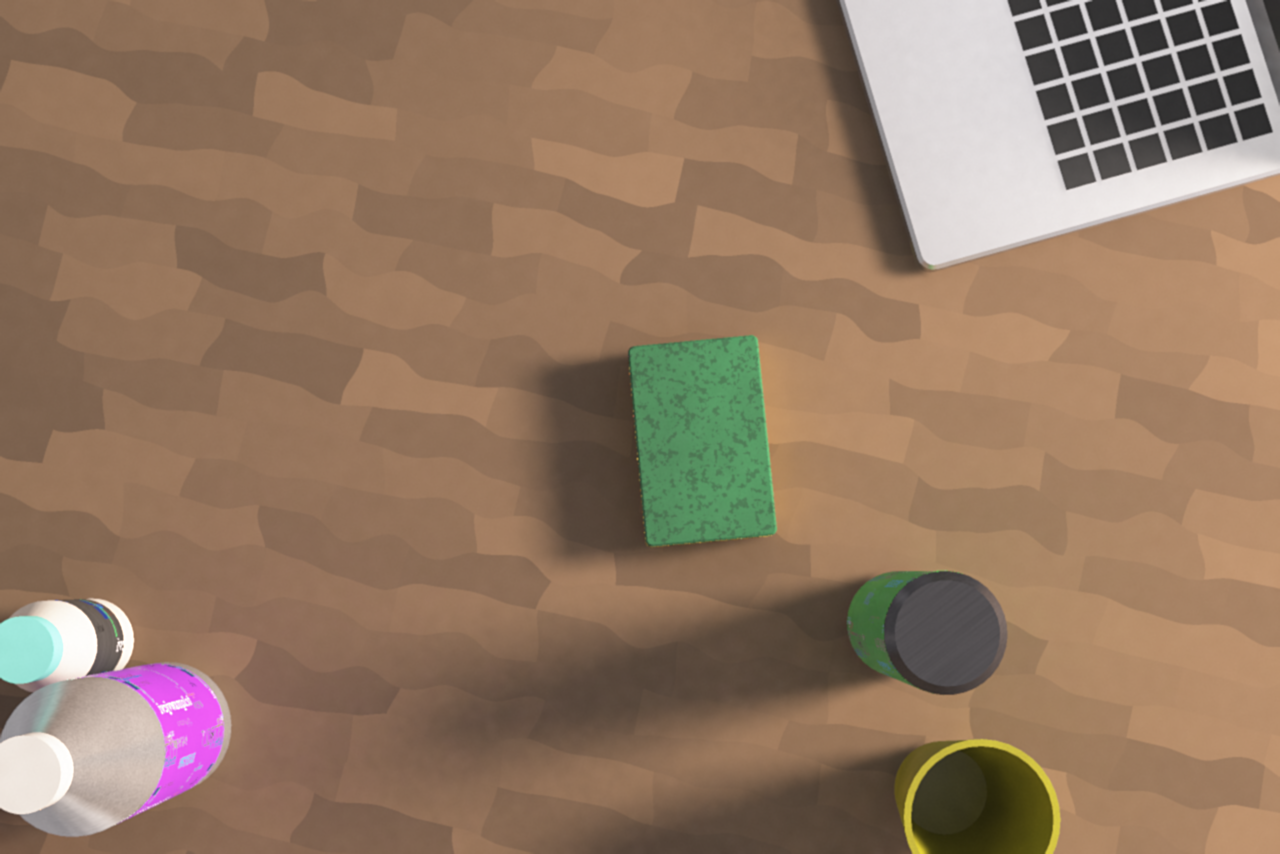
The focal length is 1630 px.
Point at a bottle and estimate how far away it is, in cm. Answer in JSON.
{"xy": [63, 642], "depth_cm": 74.8}
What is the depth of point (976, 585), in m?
0.70
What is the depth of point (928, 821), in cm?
81.7
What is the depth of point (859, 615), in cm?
78.2
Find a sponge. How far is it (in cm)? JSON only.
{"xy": [702, 441], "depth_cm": 81.0}
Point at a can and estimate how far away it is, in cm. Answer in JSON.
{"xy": [929, 629], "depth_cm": 69.6}
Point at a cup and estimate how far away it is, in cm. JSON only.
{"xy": [976, 800], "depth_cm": 81.8}
